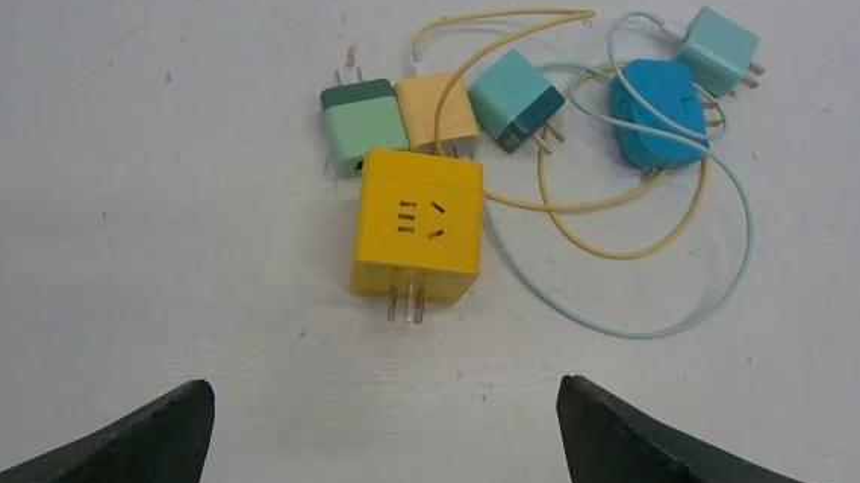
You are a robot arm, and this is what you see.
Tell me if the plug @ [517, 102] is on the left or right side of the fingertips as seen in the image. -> Right
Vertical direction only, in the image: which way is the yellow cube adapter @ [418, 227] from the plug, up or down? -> Down
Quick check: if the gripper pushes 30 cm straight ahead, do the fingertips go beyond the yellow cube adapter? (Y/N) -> Y
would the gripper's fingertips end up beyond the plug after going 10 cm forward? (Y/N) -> N
